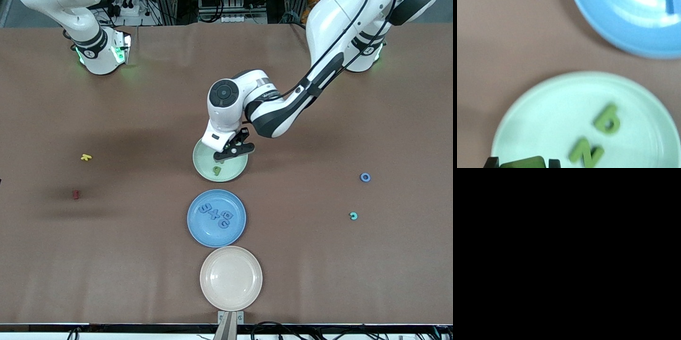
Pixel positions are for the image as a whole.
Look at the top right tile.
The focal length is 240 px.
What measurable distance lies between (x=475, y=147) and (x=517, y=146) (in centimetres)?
5.1

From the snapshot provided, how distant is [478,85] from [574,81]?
105 millimetres

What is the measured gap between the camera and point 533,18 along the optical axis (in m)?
0.25

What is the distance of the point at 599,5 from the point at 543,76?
91 millimetres

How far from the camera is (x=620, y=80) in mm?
246

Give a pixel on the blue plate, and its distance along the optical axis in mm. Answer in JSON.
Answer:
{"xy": [598, 30], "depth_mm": 236}

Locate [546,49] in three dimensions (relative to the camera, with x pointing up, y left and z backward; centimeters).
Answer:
(3.7, 2.5, -25.3)

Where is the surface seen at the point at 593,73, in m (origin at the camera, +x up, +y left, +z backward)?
(0.011, -0.025, -0.263)

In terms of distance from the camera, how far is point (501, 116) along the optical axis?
0.855 ft

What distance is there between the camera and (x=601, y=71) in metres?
0.27

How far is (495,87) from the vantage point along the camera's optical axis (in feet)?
0.83

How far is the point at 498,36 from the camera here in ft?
0.81

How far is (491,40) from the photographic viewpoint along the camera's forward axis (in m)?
0.24

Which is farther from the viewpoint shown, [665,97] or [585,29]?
[665,97]

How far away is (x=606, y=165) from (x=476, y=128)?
0.506 ft

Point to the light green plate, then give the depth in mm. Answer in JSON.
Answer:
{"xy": [543, 123], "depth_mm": 260}

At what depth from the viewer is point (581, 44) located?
0.842 feet

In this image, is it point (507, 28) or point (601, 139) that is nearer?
point (507, 28)
